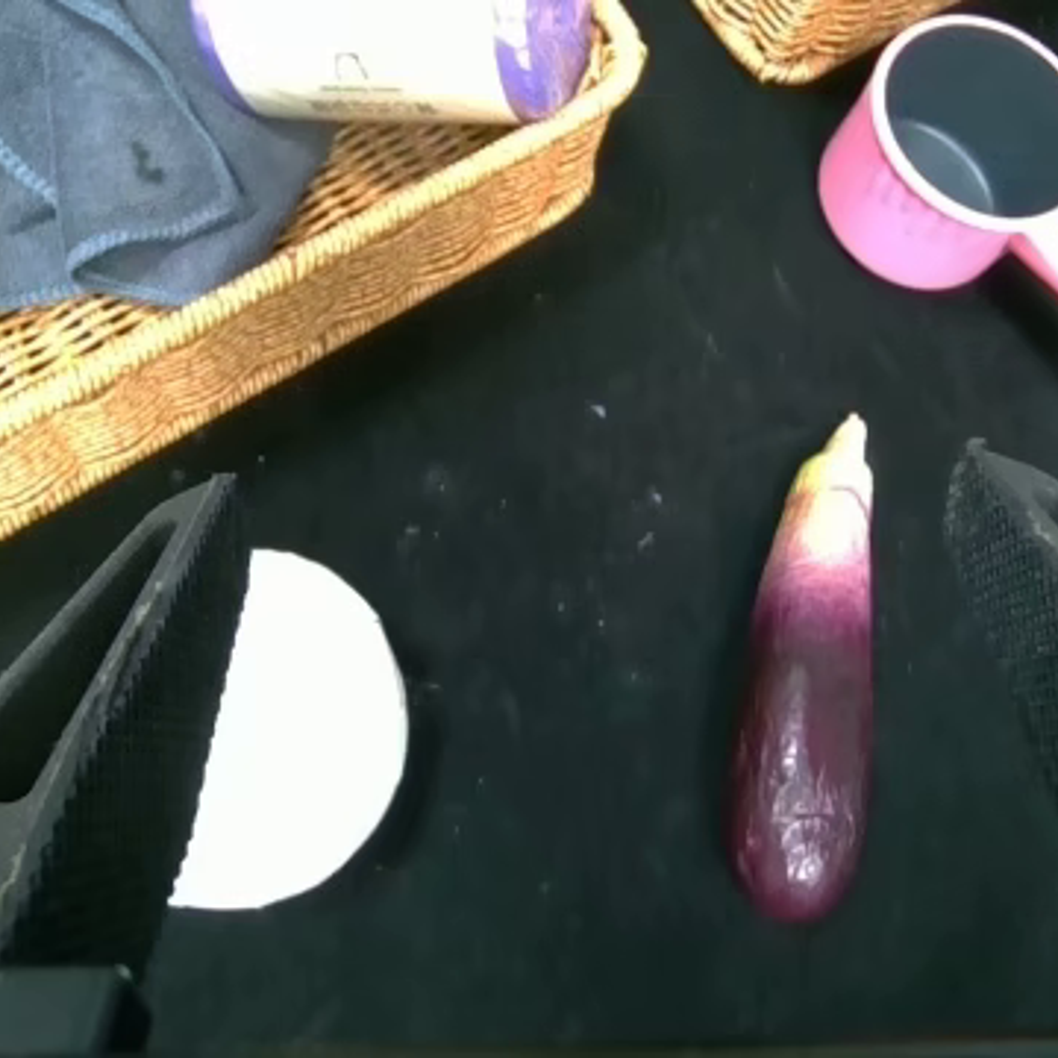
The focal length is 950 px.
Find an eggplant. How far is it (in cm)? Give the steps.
Location: (803, 750)
Edges: (802, 468), (802, 921)
Apparent size = 921 − 468 = 453 px
Real size ≈ 14.4 cm
Distance from the camera = focal length × real size ÷ apparent size = 950 × 14.4 ÷ 453 = 30.2 cm
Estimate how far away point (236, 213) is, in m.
0.307
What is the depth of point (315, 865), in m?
0.277
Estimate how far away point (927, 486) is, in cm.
34.8
